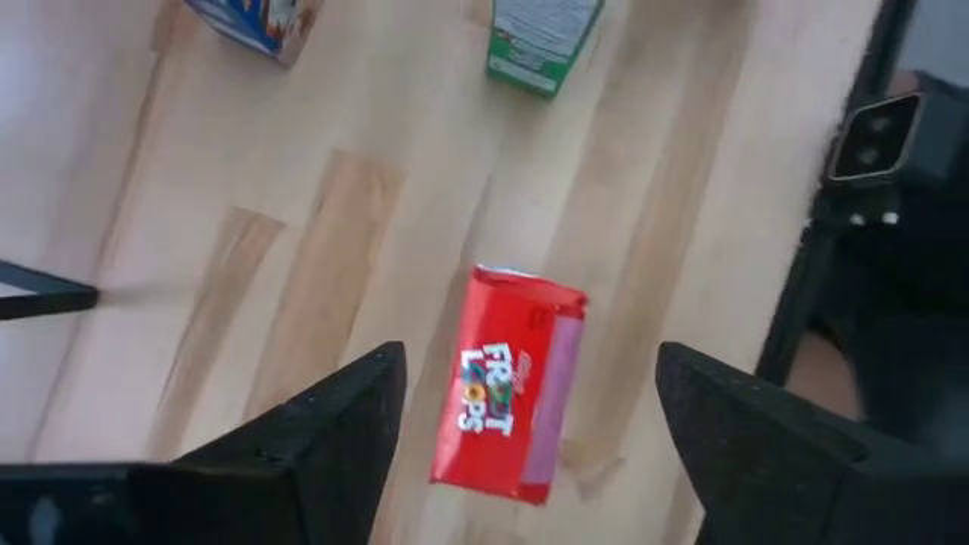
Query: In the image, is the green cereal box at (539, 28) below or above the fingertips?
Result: In the image, the green cereal box at (539, 28) is above the fingertips.
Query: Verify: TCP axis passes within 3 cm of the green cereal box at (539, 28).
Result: No
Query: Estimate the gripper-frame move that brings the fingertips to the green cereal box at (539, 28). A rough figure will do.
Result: In the end effector's own frame, reaching the green cereal box at (539, 28) takes a move of 1 cm to the right, 8 cm up and 13 cm forward.
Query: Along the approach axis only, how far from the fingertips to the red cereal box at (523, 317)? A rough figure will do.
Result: The forward distance from the fingertips along the gripper's axis to the red cereal box at (523, 317) is 5 cm.
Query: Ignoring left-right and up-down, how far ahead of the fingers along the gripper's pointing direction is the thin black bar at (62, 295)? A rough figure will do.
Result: Looking down the gripper's axis, the fingertips are behind the thin black bar at (62, 295) by 13 cm.
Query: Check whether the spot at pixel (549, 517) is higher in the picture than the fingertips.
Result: No.
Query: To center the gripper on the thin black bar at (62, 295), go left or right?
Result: To reach the thin black bar at (62, 295), the hand has to go left.
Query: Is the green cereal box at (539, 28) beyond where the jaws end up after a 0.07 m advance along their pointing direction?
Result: Yes
